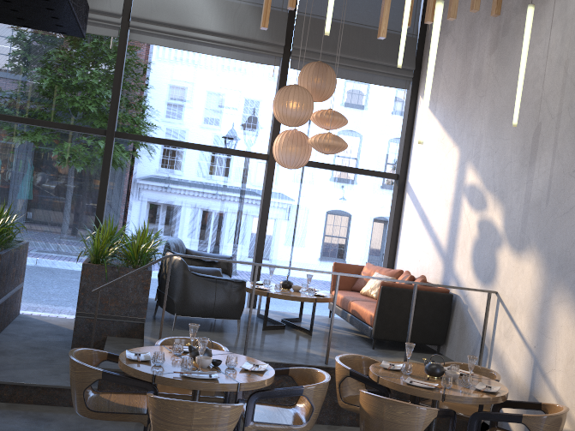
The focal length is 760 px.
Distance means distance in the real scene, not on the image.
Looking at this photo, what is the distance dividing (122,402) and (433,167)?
5.35 meters

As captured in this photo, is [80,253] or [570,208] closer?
[570,208]

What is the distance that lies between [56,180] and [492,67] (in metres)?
5.49

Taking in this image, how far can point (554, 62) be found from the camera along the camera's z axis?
6.77 metres

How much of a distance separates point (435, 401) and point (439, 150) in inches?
162

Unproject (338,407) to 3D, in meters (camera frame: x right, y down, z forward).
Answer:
(0.47, 1.76, 6.96)

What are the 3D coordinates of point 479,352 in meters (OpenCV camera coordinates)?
(1.91, 1.36, 7.47)

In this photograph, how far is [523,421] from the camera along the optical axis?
5.24m

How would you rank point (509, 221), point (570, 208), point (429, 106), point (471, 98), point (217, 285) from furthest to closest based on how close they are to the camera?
point (429, 106) → point (471, 98) → point (217, 285) → point (509, 221) → point (570, 208)

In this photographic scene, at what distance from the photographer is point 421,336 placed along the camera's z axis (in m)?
8.15

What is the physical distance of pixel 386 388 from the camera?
5.87m

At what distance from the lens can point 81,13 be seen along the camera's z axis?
183 cm

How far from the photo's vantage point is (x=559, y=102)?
6.58 metres

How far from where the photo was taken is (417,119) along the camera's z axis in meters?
10.2

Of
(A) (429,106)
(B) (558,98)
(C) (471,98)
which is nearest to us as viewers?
(B) (558,98)

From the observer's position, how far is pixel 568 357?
5.92 metres

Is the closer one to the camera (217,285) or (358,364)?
(358,364)

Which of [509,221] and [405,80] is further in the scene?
[405,80]

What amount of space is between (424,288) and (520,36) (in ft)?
9.12

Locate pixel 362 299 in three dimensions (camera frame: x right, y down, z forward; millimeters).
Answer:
(918, 1020, 9187)

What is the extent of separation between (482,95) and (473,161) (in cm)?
73

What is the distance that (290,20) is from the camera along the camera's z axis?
32.7 ft

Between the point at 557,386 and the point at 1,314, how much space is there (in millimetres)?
5630
